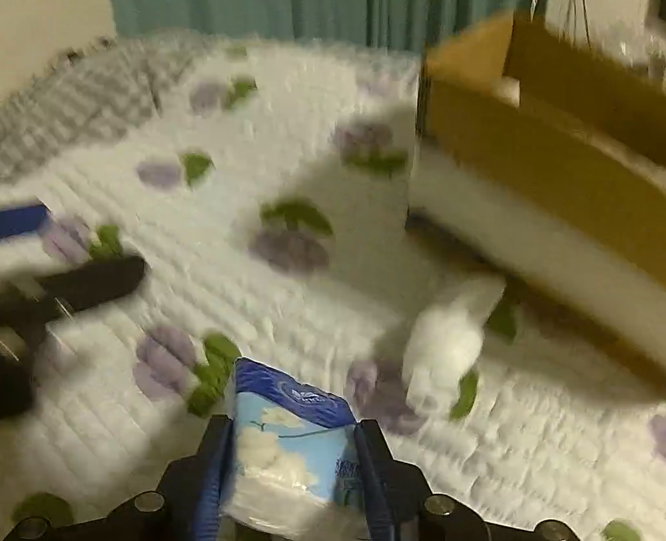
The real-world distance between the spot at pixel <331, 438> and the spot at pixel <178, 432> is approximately 3.7 inches.
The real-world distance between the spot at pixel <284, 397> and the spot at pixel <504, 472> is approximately 4.0 inches.
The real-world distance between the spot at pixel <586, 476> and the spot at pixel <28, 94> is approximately 30.2 inches.
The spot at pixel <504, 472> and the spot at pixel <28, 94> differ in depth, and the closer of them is the spot at pixel <504, 472>.
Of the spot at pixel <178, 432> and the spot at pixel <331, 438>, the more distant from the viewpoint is the spot at pixel <178, 432>.
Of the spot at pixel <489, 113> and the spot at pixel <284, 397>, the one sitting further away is the spot at pixel <489, 113>.
